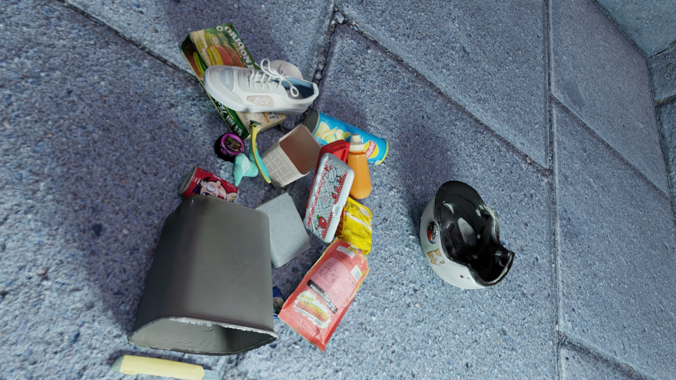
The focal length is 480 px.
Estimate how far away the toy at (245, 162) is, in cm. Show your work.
Opposite edges: (249, 143), (236, 186)
True span parallel to the image plane ~ 9.1 cm
Span in the image = sqrt((249 - 236)**2 + (186 - 143)**2) = 45 px
Distance = focal length * true span / span in the image = 480 * 9.1 / 45 = 97.1 cm
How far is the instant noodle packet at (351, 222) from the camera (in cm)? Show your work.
Opposite edges: (349, 197), (365, 255)
True span parallel to the image plane ~ 13.7 cm
Span in the image = sqrt((365 - 349)**2 + (255 - 197)**2) = 60 px
Distance = focal length * true span / span in the image = 480 * 13.7 / 60 = 109.6 cm
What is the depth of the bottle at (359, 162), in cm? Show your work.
Opposite edges: (356, 134), (361, 199)
True span parallel to the image plane ~ 15.3 cm
Span in the image = sqrt((361 - 356)**2 + (199 - 134)**2) = 65 px
Distance = focal length * true span / span in the image = 480 * 15.3 / 65 = 113.0 cm
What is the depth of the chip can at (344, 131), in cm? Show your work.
Opposite edges: (304, 122), (385, 156)
True span parallel to the image plane ~ 21.3 cm
Span in the image = sqrt((385 - 304)**2 + (156 - 122)**2) = 88 px
Distance = focal length * true span / span in the image = 480 * 21.3 / 88 = 116.2 cm
